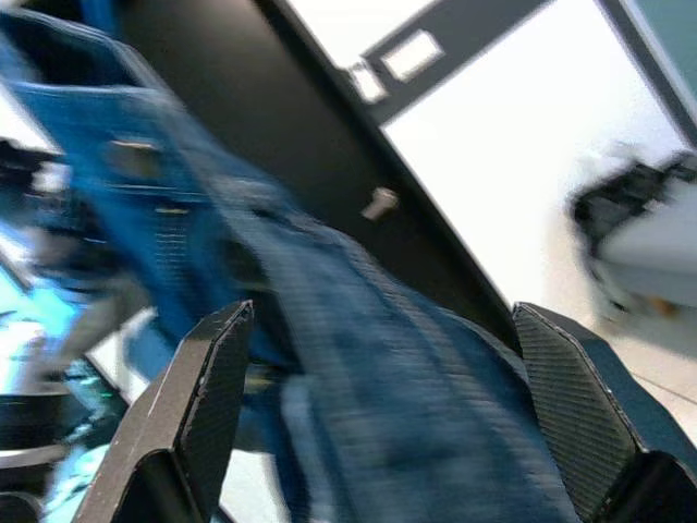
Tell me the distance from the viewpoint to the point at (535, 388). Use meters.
0.105
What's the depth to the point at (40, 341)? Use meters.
0.382
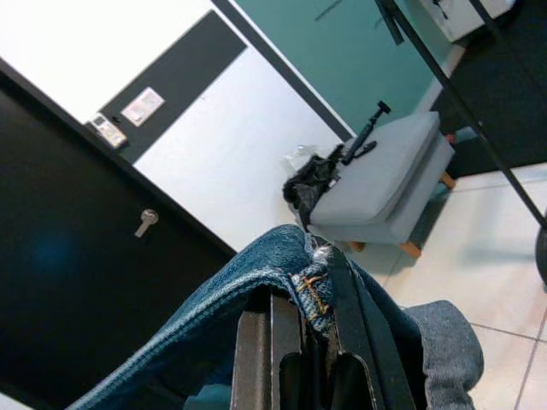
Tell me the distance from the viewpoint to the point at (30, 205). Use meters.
1.198
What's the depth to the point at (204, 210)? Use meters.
1.375
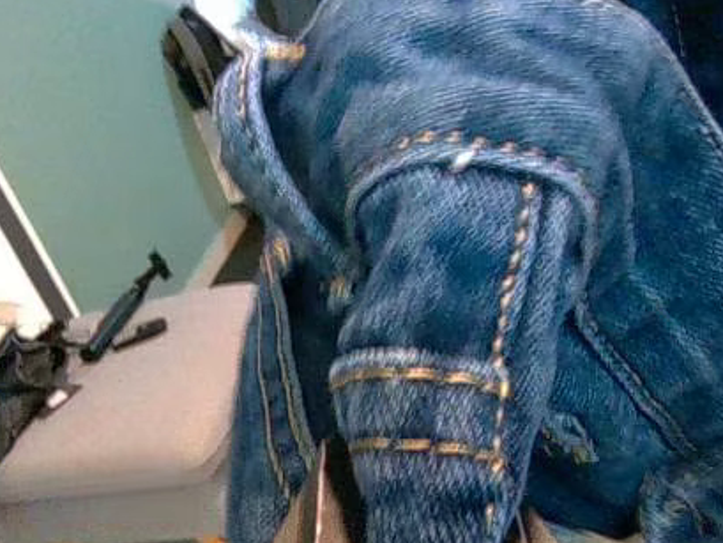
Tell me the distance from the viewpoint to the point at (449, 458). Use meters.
0.073
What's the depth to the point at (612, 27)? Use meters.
0.101
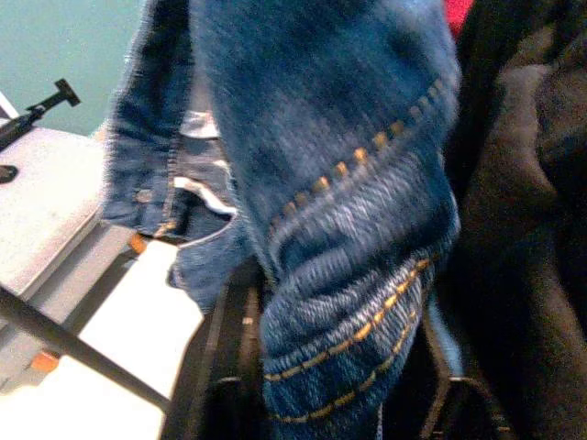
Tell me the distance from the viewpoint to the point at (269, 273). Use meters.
0.073
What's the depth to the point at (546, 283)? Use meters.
0.071
